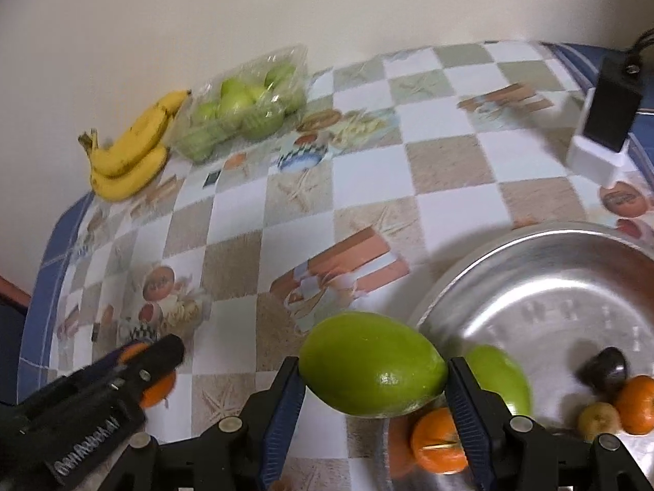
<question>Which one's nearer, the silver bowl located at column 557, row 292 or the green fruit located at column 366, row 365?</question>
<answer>green fruit</answer>
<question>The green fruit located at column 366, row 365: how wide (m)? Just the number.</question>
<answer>0.049</answer>
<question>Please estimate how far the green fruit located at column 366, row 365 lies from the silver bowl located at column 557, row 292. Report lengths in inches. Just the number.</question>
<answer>5.9</answer>
